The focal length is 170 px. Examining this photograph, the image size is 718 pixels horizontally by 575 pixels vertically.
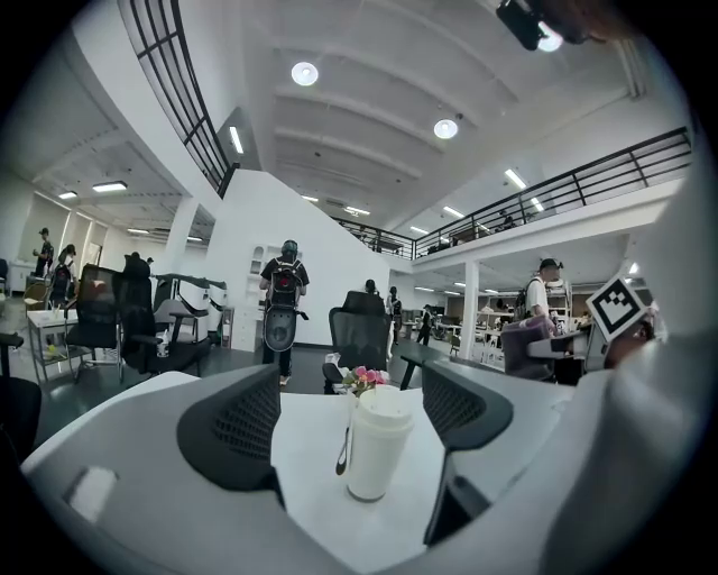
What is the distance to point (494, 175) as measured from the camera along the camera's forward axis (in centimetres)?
402.5

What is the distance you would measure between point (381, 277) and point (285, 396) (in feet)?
11.896

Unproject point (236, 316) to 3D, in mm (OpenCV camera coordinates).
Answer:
(-1941, 523, 2434)

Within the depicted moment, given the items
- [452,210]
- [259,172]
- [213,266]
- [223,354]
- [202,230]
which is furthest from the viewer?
[452,210]

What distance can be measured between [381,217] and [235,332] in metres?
8.415

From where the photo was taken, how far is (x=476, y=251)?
3.551m

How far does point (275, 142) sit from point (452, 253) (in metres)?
7.017

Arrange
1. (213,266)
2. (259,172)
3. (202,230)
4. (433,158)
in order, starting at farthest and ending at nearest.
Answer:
(433,158) → (202,230) → (259,172) → (213,266)

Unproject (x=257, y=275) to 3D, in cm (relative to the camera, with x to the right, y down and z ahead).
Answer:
(-180.0, -16.4, 290.4)

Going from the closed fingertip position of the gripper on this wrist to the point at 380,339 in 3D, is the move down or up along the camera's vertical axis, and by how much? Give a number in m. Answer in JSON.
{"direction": "down", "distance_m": 0.391}

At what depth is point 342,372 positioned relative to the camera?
105.3 centimetres

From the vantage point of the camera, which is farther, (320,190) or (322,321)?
(320,190)

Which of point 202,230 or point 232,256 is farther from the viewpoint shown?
point 202,230

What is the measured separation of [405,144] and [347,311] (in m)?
6.255

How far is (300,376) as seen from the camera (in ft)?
6.660

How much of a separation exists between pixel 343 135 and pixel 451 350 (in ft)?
24.483

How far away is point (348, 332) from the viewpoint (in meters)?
1.241

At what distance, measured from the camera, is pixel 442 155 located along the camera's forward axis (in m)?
4.677

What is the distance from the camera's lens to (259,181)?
3.146m

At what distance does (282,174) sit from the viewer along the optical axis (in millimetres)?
6259

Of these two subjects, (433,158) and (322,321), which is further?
(433,158)

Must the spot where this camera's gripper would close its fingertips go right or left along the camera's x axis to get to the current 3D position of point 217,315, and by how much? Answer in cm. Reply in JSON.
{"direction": "left", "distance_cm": 227.2}

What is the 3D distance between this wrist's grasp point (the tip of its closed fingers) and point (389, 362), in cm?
352.6

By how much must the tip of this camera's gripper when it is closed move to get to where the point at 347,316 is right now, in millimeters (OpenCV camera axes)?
(-61, 190, 1171)

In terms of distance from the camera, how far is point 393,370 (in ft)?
9.129

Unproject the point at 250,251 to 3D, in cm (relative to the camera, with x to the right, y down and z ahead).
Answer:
(-200.9, -65.2, 296.4)

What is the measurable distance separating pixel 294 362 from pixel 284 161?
23.401 ft
